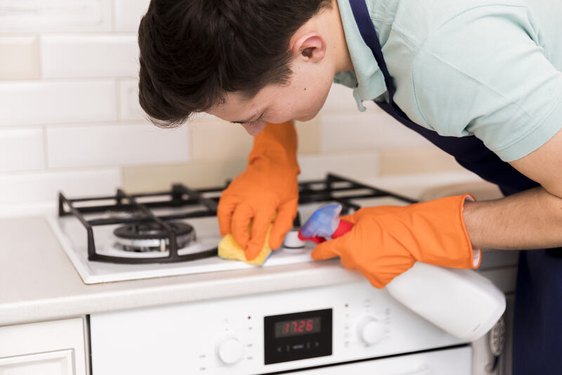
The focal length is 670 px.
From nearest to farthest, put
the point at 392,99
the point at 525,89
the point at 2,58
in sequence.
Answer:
the point at 525,89
the point at 392,99
the point at 2,58

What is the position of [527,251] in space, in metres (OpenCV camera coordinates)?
(0.42, 0.11, 1.13)

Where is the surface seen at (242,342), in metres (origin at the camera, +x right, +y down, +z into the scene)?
(-0.06, 0.24, 1.03)

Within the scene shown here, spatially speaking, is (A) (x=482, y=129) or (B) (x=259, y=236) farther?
(B) (x=259, y=236)

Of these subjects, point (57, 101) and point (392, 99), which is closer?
point (392, 99)

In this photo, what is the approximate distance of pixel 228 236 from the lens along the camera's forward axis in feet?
3.62

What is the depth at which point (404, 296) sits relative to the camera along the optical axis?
1059 millimetres

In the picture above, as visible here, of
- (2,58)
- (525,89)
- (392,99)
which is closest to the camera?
(525,89)

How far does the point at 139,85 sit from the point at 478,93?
1.50ft

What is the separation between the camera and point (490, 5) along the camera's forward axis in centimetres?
83

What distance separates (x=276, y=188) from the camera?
1174 millimetres

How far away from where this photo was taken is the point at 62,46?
1410 millimetres

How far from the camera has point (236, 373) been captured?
1033mm

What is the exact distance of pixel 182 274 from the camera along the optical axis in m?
1.01

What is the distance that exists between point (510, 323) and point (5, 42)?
3.77 ft

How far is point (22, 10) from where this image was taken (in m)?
1.37

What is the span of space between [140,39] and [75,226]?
1.75ft

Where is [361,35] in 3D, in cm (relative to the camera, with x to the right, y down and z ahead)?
(11, -22, 94)

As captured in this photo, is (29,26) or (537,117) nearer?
(537,117)

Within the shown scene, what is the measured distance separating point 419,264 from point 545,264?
0.71ft

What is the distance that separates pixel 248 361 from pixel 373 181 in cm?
79

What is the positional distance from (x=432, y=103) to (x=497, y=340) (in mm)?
543

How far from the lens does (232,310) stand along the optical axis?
1.01 m
